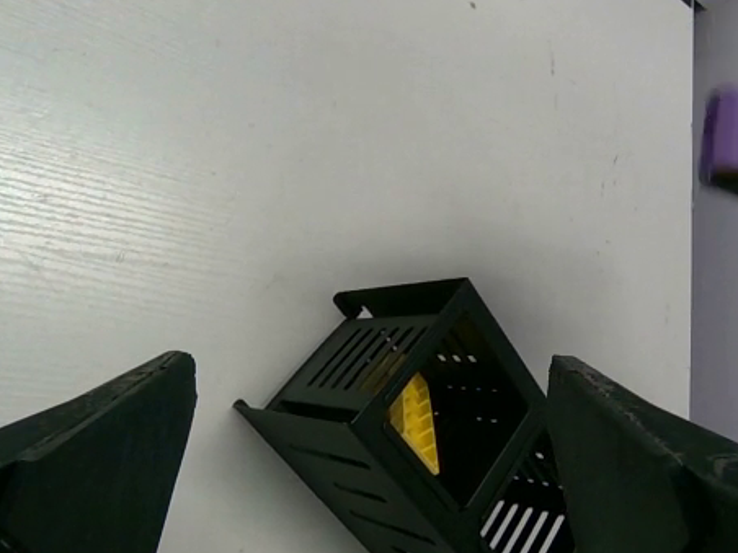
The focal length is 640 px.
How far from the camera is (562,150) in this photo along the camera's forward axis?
0.618 meters

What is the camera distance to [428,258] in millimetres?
505

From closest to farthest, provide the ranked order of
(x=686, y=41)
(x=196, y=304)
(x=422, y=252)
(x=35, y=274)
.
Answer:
(x=35, y=274), (x=196, y=304), (x=422, y=252), (x=686, y=41)

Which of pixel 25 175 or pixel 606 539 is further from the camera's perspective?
pixel 25 175

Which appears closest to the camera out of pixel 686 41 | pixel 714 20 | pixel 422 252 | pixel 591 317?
pixel 422 252

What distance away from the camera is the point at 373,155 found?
48.0 centimetres

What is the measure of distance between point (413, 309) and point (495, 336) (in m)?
0.060

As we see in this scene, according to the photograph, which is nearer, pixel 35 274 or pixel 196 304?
pixel 35 274

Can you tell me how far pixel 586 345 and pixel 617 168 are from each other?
0.197 m

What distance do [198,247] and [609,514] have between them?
0.329 metres

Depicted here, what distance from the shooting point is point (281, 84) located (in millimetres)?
440

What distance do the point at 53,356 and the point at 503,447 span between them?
0.813ft

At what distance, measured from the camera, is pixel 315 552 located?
1.383 feet

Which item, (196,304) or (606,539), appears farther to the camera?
(196,304)

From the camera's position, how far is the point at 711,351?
775mm

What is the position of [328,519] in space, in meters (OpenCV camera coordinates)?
(-0.027, 0.165, 0.430)

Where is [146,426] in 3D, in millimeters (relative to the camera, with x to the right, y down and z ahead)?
(-42, 29, 122)

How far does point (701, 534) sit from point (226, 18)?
0.419 meters

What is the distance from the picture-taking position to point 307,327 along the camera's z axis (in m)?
0.434

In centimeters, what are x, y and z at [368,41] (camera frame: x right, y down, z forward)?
(0.0, -17.7, 48.7)

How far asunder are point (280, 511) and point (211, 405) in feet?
0.279

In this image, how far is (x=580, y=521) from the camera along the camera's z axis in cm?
12.0

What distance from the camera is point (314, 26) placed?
0.460m
